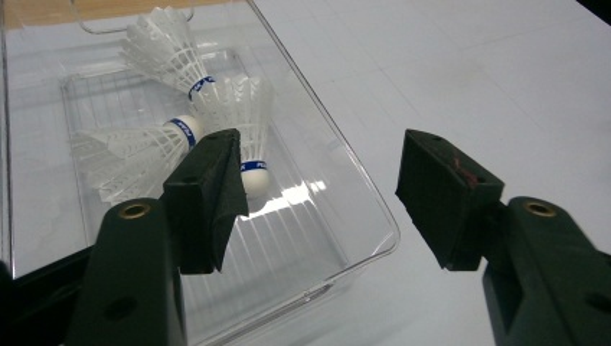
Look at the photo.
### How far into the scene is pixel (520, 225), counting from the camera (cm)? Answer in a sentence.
I'd say 6.9cm.

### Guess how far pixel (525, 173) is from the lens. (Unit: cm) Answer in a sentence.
It's roughly 28.7cm from the lens.

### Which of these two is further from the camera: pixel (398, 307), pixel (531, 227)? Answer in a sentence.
Pixel (398, 307) is more distant.

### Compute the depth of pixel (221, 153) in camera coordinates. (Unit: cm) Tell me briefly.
9.3cm, roughly.

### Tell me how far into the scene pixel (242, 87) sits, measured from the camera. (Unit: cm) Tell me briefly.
20.8cm, roughly.

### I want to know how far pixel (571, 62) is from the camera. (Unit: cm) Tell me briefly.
Around 39.6cm.

